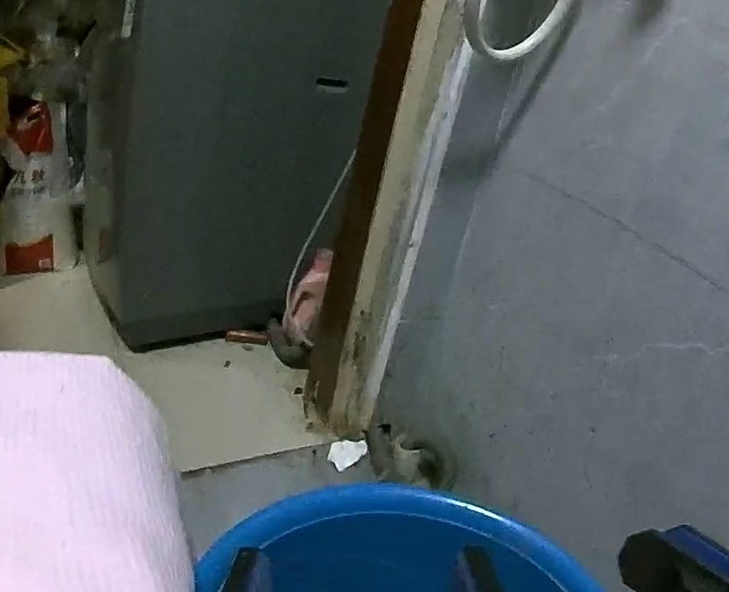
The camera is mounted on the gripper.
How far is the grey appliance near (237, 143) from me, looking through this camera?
102.2 cm.
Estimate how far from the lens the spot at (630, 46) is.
60.3 cm.
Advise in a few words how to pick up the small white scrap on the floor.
Pinch it gently from above
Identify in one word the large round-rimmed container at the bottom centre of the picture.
Tub
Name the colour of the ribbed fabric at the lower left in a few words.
Pale pink
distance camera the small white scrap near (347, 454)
95.2 cm.
